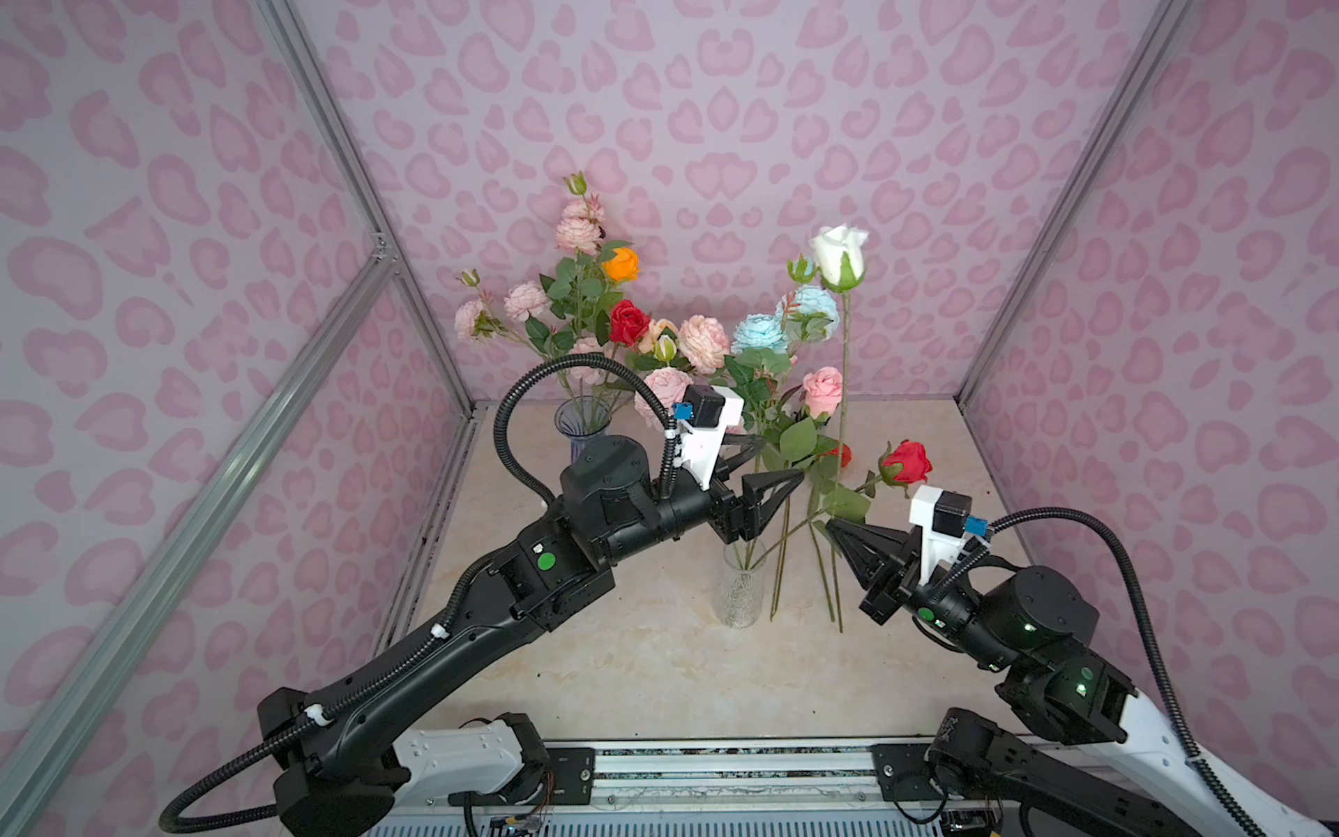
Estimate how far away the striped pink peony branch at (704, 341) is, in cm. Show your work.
Endpoints: (683, 321), (724, 361)
Real size: about 7.5 cm
Apparent size = sqrt((724 - 683)^2 + (361 - 321)^2) = 57 px
Focal length: about 520 px
Distance = focal length * real size / apparent size = 520 * 7.5 / 57 = 68.4 cm
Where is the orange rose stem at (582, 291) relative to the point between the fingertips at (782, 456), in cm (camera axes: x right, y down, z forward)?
-27.2, -26.4, 31.0
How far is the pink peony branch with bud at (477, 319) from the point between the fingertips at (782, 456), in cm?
58.3
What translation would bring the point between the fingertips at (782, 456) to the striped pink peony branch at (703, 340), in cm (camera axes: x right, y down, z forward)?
-7.9, -14.8, 13.2
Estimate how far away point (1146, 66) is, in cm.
74.1
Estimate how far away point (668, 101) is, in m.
0.812
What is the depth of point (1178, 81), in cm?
72.7
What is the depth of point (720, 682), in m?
0.834
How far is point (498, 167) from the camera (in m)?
0.876
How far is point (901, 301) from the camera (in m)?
1.078
